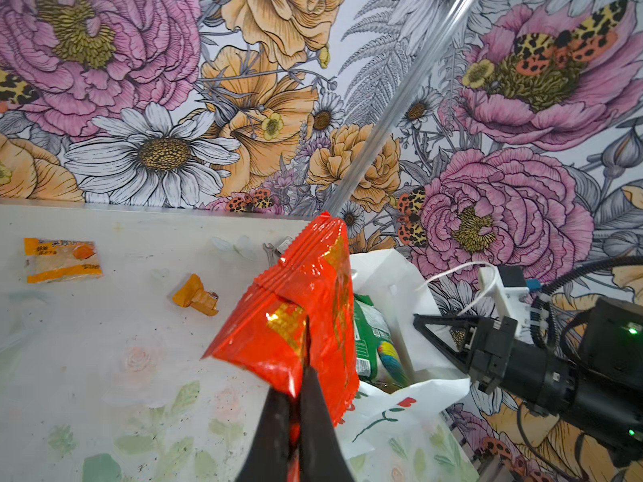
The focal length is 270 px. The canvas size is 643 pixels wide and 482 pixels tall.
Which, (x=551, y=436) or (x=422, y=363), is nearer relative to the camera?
(x=422, y=363)

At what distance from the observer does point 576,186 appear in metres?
0.555

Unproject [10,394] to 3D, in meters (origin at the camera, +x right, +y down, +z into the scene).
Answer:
(-0.378, 0.175, 0.297)

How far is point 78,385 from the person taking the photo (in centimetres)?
33.7

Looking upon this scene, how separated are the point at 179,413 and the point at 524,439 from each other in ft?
2.245

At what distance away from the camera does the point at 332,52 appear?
0.604 meters

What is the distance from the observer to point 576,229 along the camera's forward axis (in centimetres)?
55.7

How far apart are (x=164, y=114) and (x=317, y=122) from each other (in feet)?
1.219

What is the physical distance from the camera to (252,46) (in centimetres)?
51.2

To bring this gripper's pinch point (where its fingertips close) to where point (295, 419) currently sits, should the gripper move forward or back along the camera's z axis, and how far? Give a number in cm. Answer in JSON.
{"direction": "back", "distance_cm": 2.0}

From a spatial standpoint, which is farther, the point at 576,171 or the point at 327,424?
the point at 576,171

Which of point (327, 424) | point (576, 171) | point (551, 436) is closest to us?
point (327, 424)

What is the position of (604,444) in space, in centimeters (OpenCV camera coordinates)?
(26.2, 17.7, 28.9)

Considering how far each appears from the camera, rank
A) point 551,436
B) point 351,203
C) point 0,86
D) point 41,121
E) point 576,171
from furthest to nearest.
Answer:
point 351,203 → point 551,436 → point 576,171 → point 41,121 → point 0,86

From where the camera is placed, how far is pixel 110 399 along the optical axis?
1.137 ft

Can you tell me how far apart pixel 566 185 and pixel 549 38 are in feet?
0.905

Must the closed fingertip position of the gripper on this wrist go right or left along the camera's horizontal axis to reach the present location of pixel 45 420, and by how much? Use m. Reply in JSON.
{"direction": "left", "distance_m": 0.323}

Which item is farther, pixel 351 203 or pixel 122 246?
pixel 351 203

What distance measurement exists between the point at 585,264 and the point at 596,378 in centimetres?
35.1

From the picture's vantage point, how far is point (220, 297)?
543 millimetres

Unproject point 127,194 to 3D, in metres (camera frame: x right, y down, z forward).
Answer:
(-0.447, -0.100, 0.577)

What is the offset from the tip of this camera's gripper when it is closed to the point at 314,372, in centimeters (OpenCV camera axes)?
(0.7, -0.7, -0.2)

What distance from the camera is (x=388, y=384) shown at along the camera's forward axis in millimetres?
351

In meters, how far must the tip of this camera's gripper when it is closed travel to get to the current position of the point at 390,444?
0.547

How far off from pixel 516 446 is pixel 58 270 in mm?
935

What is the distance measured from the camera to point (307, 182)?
85.2 cm

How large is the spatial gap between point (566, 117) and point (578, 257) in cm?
24.9
